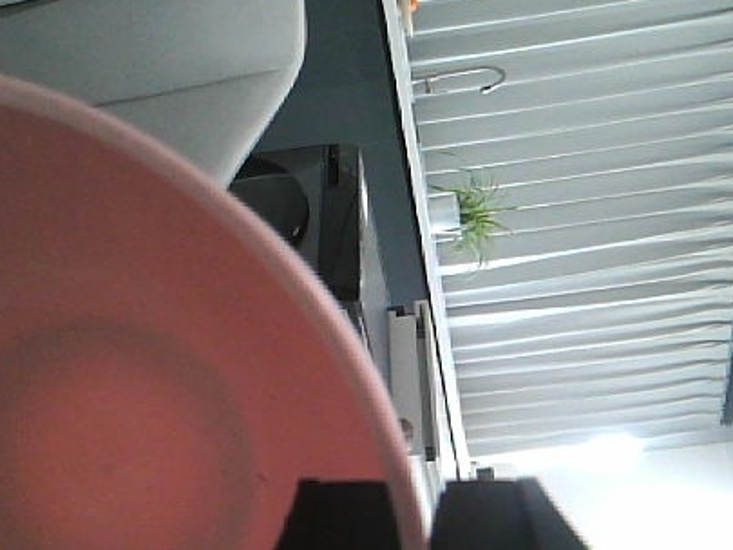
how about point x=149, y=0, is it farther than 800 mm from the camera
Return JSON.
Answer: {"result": true}
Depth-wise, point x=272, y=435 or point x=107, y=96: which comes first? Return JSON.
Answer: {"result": "point x=272, y=435"}
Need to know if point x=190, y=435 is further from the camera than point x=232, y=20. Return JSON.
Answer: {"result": false}
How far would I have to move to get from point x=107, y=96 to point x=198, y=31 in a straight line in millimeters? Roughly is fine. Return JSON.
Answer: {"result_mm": 129}
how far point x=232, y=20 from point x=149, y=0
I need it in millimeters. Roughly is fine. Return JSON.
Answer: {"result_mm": 94}
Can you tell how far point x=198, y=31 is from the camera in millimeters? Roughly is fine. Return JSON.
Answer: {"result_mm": 1060}
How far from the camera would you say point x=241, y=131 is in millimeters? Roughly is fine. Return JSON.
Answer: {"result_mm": 1084}
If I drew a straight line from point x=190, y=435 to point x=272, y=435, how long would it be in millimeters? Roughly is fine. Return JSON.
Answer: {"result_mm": 19}
